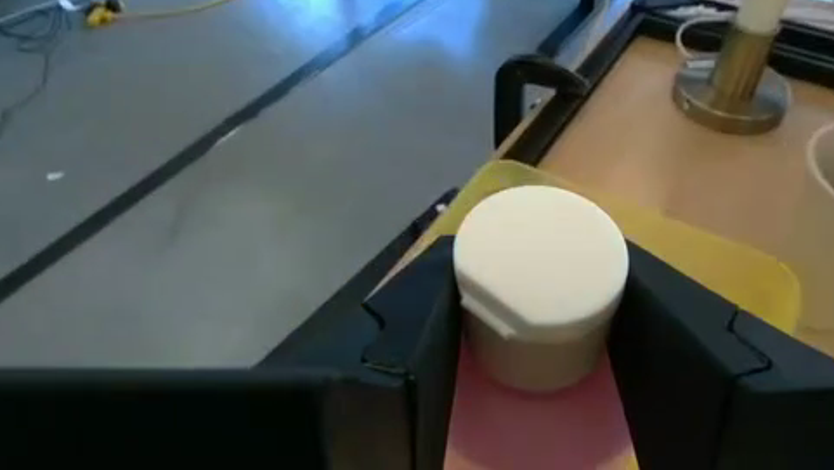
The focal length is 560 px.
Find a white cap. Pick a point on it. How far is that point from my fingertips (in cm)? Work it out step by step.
Where the fingertips would meet: pixel (528, 261), depth: about 11.0 cm
White cap: pixel (538, 250), depth: about 8.9 cm
Forward = object depth - fingertip depth = 8.9 - 11.0 = -2.1 cm
Right of the fingertips: about 0.0 cm
Down from the fingertips: about -0.5 cm
Straight-line distance = sqrt(forward^2 + right^2 + down^2) = sqrt((-2.1)^2 + 0.0^2 + (-0.5)^2) = 2.2 cm
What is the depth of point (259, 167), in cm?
169.9
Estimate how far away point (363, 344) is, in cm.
6.4
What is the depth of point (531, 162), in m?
0.436
